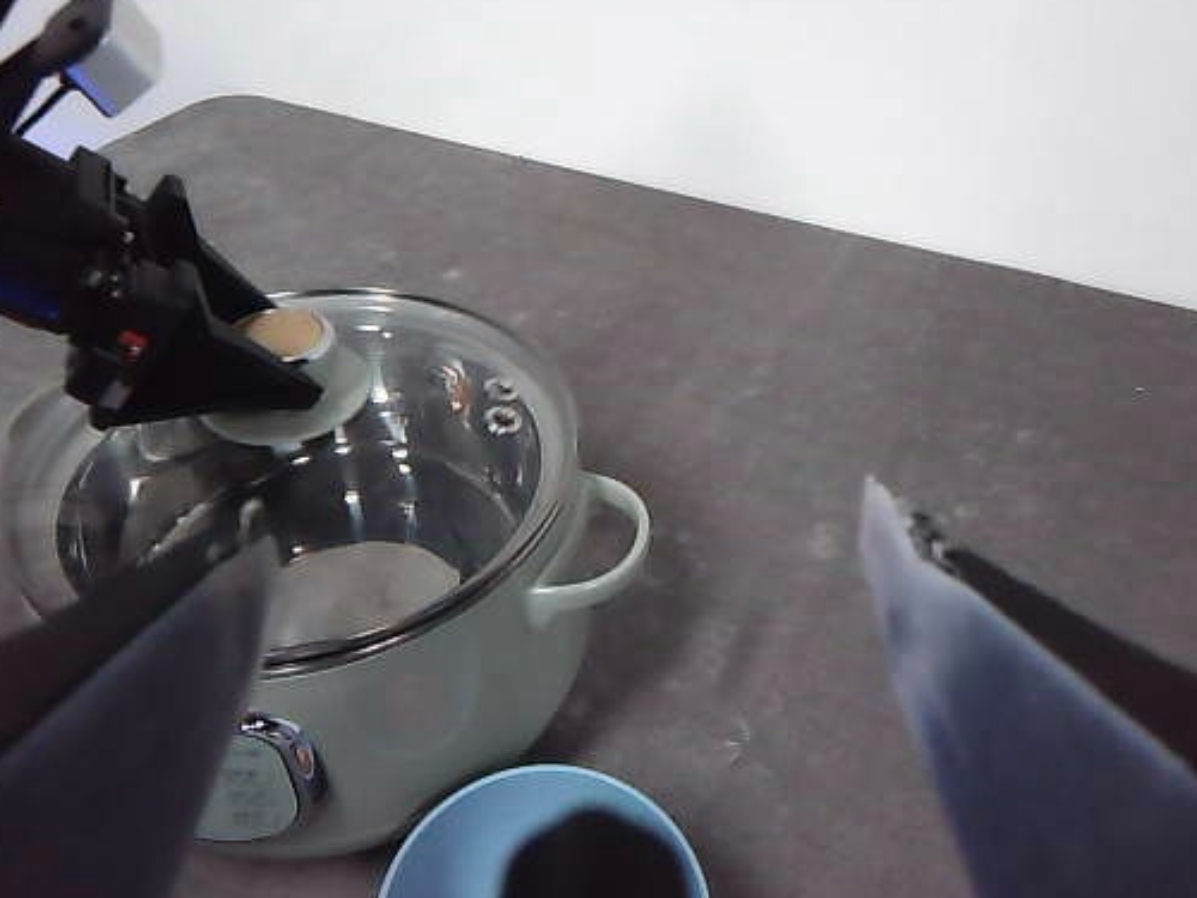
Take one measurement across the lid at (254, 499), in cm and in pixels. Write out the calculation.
Actual size ≈ 22.7 cm
Opposite edges: (26, 593), (558, 376)
Apparent size = √((558 − 26)² + (593 − 376)²) = 575 px
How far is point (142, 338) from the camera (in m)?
0.379
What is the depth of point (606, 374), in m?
0.715
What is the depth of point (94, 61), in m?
0.357
